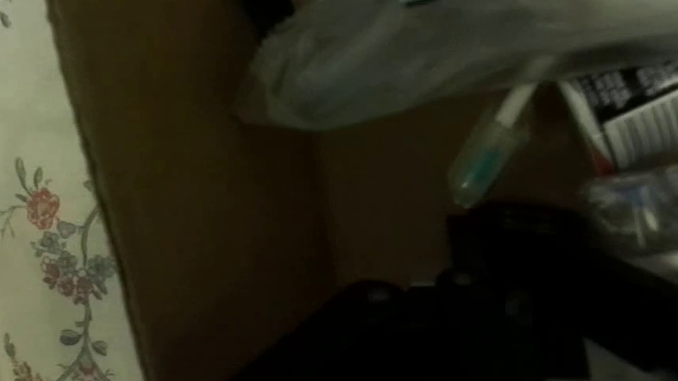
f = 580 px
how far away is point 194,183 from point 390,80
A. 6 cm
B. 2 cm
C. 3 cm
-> A
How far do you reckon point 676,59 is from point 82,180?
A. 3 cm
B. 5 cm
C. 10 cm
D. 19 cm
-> D
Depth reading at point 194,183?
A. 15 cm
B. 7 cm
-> A
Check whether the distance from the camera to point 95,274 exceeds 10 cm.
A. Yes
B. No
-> A
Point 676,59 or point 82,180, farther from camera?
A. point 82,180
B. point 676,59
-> A
